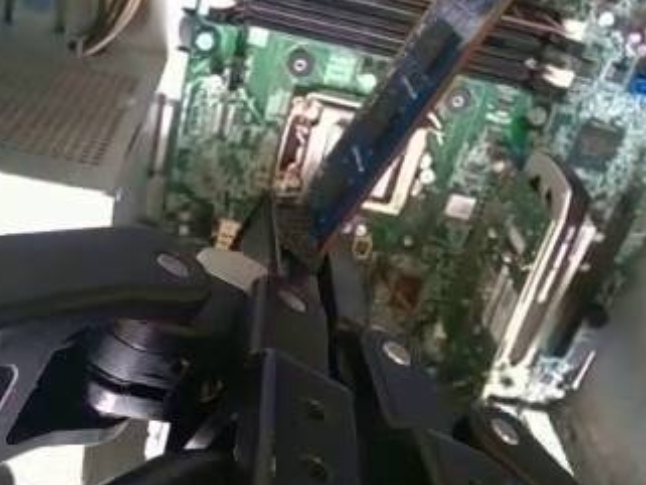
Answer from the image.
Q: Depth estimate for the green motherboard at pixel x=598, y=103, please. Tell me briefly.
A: Roughly 38.2 cm from the viewpoint.
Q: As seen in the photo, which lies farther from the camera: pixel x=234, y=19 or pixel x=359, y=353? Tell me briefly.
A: Pixel x=234, y=19 is the more distant one.
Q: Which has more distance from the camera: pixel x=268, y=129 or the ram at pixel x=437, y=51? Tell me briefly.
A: Pixel x=268, y=129, by depth.
